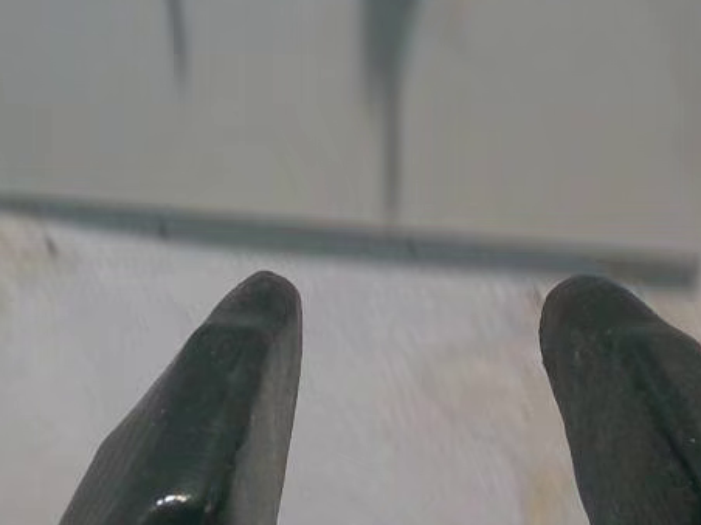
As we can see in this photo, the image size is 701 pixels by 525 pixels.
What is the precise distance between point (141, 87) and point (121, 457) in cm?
13.7

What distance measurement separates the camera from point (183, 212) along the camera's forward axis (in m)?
0.18

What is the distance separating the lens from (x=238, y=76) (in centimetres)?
16.1

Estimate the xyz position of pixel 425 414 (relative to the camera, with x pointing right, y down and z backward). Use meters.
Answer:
(0.021, 0.042, -0.171)

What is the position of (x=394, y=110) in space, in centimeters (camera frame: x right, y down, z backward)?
(1.0, -3.5, -14.6)

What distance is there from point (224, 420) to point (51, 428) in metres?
0.22

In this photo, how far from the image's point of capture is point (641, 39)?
0.12 m

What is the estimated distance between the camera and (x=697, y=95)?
4.69 inches

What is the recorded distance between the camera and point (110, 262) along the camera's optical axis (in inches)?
8.12

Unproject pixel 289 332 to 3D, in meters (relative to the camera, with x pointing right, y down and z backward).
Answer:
(-0.008, 0.010, -0.086)

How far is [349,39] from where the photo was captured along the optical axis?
0.476 ft

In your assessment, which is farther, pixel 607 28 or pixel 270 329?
pixel 607 28

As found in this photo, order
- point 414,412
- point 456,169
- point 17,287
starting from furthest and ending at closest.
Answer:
point 17,287 > point 414,412 > point 456,169

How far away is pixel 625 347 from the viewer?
0.07 metres

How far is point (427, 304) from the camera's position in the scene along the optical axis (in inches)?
6.31

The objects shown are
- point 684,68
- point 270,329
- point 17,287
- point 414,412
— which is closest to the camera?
point 270,329

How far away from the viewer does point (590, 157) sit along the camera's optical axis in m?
0.13

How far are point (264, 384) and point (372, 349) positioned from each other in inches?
4.11

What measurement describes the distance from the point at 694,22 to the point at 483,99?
0.139 ft

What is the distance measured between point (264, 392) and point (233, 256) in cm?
11.7

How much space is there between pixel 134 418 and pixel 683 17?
0.384 ft

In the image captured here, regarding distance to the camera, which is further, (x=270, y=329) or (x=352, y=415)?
(x=352, y=415)

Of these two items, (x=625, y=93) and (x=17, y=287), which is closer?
(x=625, y=93)
